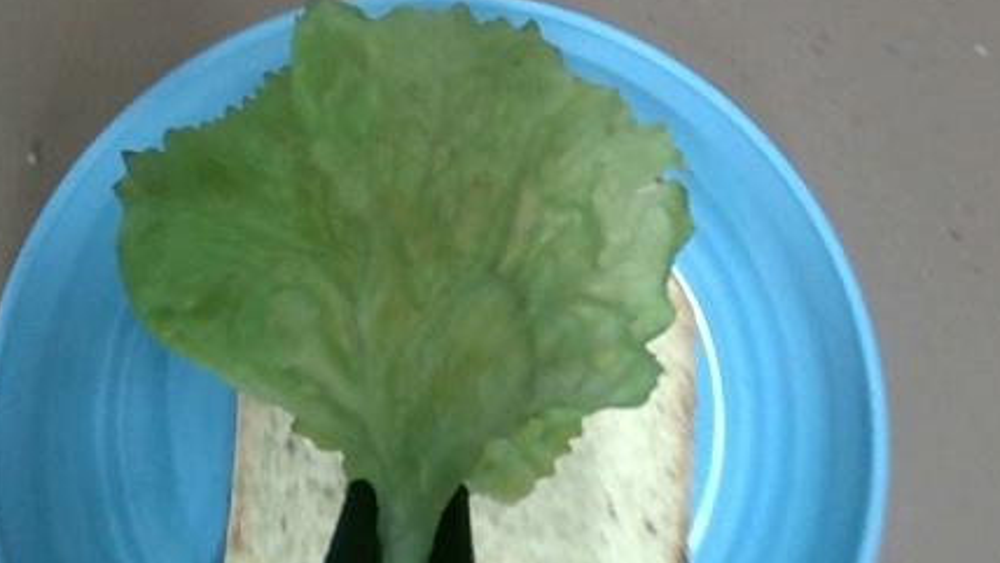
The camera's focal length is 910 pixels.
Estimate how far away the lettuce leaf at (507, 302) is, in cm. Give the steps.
Actual size ≈ 7.8 cm
Edge pixels: (298, 417), (685, 205)
Apparent size = √((685 − 298)² + (417 − 205)²) = 441 px
Depth = focal length × actual size ÷ apparent size = 910 × 7.8 ÷ 441 = 16.1 cm
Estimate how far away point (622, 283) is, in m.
0.16
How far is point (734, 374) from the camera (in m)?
0.21
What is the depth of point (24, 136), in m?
0.22
